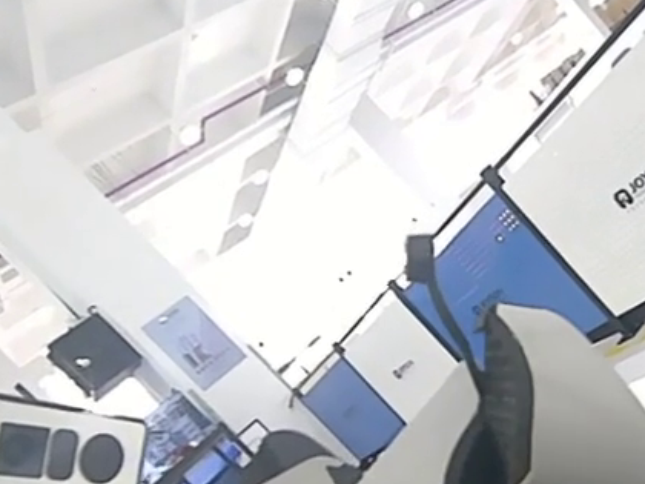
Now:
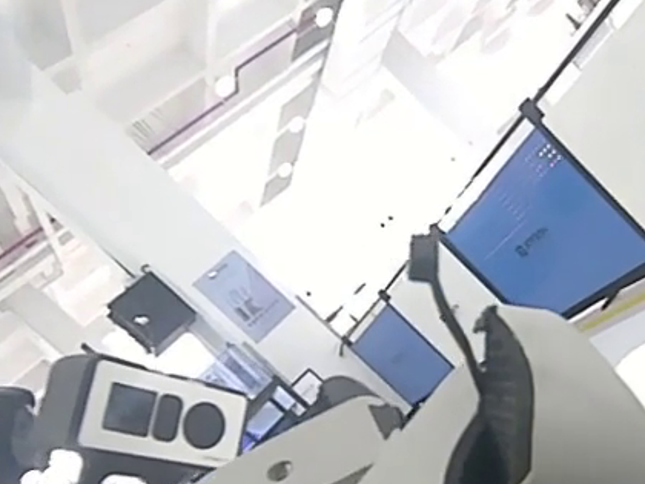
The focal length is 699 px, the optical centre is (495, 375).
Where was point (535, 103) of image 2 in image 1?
[496, 170]
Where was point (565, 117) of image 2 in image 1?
[525, 185]
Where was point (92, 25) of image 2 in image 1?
[59, 68]
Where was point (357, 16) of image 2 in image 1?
[327, 78]
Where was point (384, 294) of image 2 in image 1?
[338, 347]
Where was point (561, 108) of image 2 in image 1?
[521, 176]
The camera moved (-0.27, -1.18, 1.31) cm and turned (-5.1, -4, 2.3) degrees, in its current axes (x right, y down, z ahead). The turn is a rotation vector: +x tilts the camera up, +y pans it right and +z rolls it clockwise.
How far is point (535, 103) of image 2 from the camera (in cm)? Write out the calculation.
Same point in image 1: (496, 170)
Lens distortion: small
Corrected for the turn = (496, 170) rotated by (5.1, 4, -2.3) degrees = (536, 99)
Disparity in y = 99 - 103 = -4 px, too small to triangulate
Depth by eye ≈ 299.4 cm
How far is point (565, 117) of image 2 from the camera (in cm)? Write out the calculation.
Same point in image 1: (525, 185)
Lens distortion: small
Corrected for the turn = (525, 185) rotated by (5.1, 4, -2.3) degrees = (567, 113)
Disparity in y = 113 - 117 = -4 px, too small to triangulate
Depth by eye ≈ 295.3 cm
